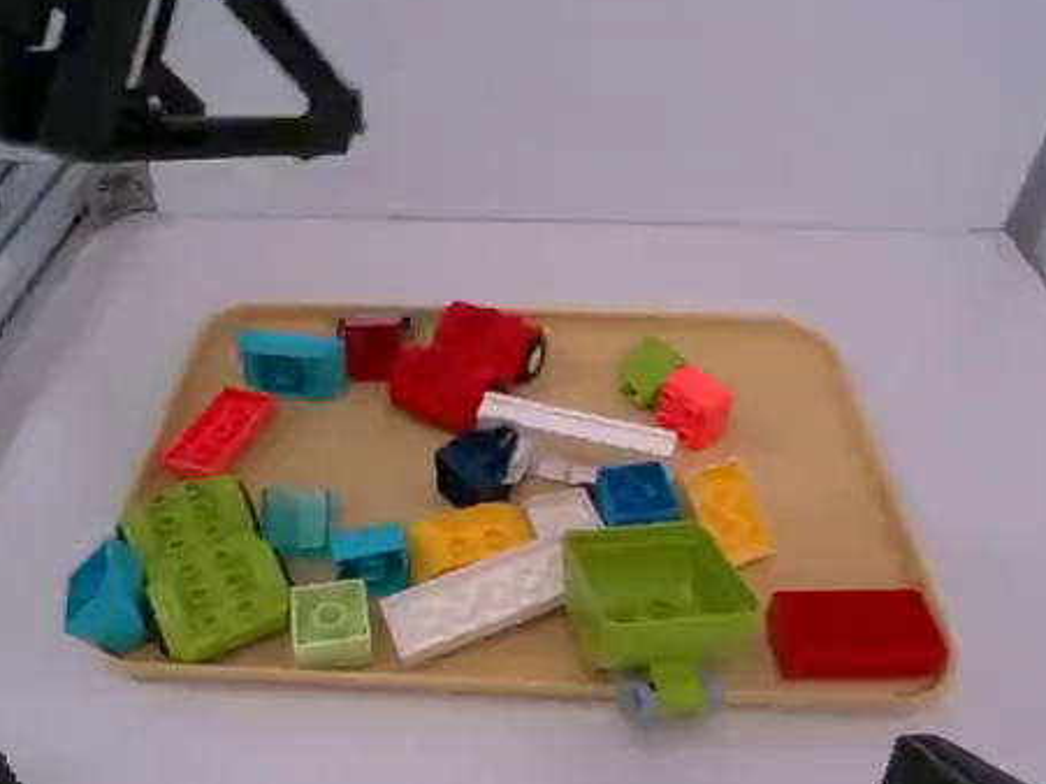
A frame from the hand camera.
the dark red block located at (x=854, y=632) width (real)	3.8 cm
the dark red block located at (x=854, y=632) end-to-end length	7.1 cm
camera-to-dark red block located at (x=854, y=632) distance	37.8 cm
